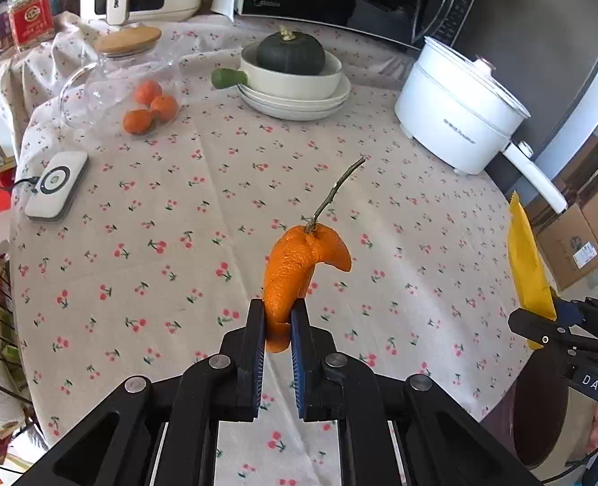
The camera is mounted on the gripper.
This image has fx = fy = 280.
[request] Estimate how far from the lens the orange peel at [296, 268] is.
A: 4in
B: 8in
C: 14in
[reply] A: 4in
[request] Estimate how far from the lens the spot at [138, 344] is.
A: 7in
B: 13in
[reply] A: 7in
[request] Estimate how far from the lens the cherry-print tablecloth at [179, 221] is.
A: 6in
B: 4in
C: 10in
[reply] C: 10in
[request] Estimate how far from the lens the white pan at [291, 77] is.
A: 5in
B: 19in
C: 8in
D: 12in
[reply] D: 12in
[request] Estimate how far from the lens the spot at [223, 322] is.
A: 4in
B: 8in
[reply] B: 8in
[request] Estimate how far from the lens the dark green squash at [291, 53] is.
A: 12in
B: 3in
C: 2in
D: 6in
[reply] A: 12in
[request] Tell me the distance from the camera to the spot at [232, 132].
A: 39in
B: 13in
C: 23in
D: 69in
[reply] B: 13in
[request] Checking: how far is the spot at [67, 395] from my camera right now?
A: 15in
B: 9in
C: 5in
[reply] C: 5in
